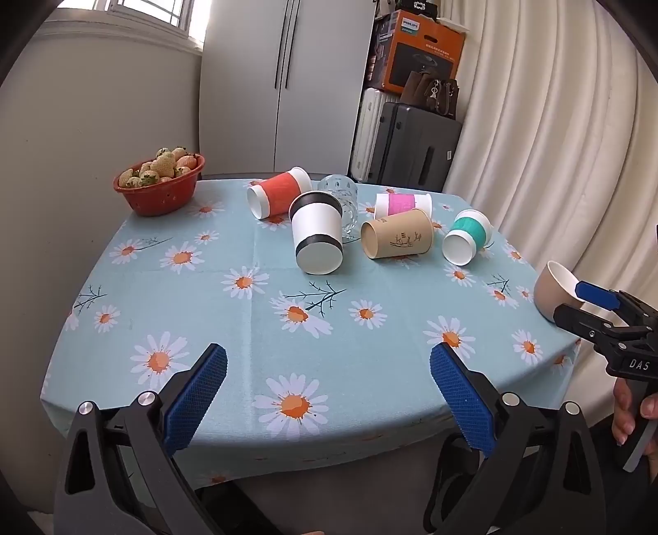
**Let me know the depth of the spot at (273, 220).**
39.8 cm.

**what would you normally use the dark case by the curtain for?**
carrying clothes when travelling

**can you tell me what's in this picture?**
several cups lie on a table with a floral cloth beside a red bowl, with gripper jaws in the foreground and a cabinet, suitcases and a pale curtain behind.

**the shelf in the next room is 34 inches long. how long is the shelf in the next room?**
the shelf in the next room is 34 inches long.

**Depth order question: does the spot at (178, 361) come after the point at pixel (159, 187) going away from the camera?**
No.

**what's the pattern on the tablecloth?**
it has white daisies with orange centres on a light blue background.

